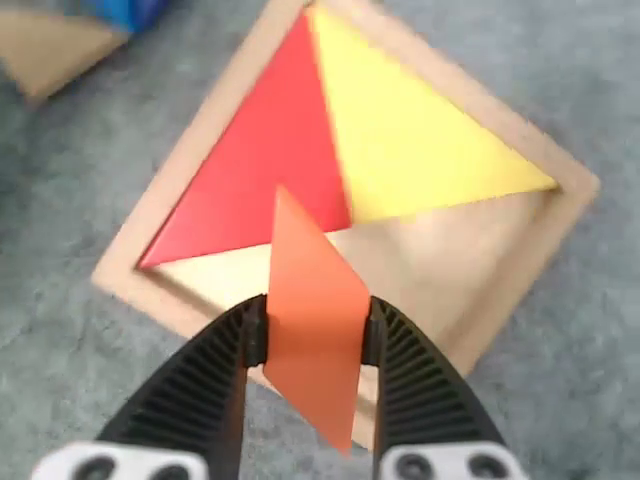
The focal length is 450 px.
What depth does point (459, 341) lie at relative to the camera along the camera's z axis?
0.168 metres

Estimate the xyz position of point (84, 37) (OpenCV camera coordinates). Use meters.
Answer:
(-0.080, -0.066, 0.147)

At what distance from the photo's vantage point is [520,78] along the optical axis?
0.160 m

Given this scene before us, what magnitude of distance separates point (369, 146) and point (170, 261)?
0.077m

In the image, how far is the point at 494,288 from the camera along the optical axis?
0.547 ft

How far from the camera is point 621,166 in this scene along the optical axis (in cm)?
16.6

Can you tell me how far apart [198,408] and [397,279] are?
0.301 ft

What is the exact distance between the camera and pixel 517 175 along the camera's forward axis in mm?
156

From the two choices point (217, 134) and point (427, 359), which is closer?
point (427, 359)

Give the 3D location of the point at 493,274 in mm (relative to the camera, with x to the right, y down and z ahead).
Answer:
(60, 13, 166)

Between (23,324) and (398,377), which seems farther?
(23,324)

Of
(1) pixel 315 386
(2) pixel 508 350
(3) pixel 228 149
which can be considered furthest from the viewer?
(2) pixel 508 350

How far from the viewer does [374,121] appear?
0.151 meters

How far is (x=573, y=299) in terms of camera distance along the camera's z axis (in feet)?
0.559

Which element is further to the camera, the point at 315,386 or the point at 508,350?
the point at 508,350

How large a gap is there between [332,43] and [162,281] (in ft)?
0.318

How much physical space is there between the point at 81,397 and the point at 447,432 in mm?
134

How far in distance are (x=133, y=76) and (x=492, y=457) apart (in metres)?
0.150

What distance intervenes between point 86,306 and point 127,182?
0.045m

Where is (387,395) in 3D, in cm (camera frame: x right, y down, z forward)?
(1.2, 3.1, 9.1)

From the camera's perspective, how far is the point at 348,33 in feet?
0.480

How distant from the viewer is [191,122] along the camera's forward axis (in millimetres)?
147

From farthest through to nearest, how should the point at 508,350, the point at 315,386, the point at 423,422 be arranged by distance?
the point at 508,350 > the point at 315,386 > the point at 423,422
